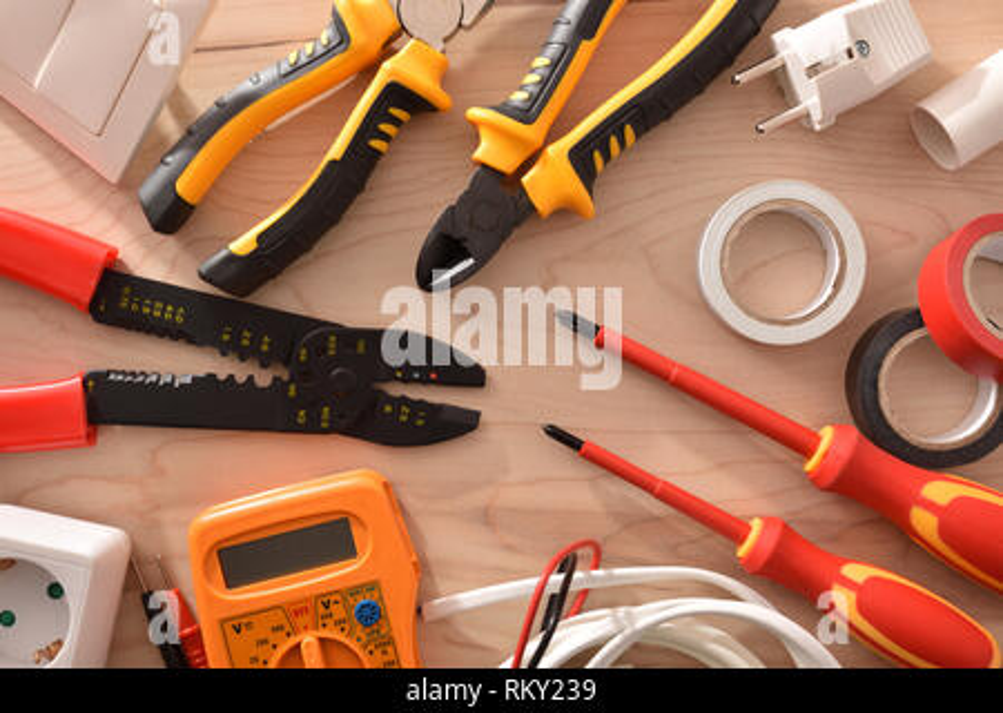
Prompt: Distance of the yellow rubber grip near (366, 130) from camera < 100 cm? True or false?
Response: true

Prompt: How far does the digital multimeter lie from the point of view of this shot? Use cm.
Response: The image puts the digital multimeter at a depth of 42.9 cm.

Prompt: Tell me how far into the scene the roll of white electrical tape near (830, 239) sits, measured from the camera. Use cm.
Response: From where the picture was taken, the roll of white electrical tape near (830, 239) is about 44.1 cm away.

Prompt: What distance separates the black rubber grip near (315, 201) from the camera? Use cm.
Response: Relative to the camera, the black rubber grip near (315, 201) sits at a depth of 42.5 cm.

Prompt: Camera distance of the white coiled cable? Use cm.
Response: The depth at the white coiled cable is 41.3 cm.

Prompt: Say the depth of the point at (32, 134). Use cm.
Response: The camera's distance to the point at (32, 134) comes out to 44.5 cm.

